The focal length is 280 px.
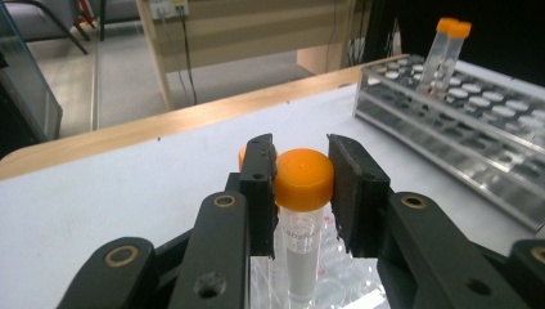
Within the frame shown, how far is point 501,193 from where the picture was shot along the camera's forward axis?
25.5cm

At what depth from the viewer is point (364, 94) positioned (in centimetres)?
37.0

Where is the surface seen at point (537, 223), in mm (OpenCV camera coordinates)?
(225, 58, 236)

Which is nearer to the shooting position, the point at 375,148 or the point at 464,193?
the point at 464,193

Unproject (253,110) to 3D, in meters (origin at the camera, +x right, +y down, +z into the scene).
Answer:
(-0.031, -0.074, 0.465)

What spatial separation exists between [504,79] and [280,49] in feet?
4.17

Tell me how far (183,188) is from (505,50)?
4.007 ft

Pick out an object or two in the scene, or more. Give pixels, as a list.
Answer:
- clear tube (302, 184)

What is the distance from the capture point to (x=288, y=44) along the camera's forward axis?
1.61m

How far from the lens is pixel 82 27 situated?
10.899 ft

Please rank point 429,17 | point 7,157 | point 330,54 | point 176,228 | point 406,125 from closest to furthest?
point 176,228 → point 406,125 → point 7,157 → point 429,17 → point 330,54

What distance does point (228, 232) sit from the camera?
0.198ft

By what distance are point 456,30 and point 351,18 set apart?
1.52 metres

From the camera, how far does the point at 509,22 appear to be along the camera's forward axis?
3.116ft

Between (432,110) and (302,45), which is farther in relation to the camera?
(302,45)

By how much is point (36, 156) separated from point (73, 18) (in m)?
3.33

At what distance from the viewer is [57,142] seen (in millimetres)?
400

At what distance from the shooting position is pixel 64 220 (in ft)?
0.86
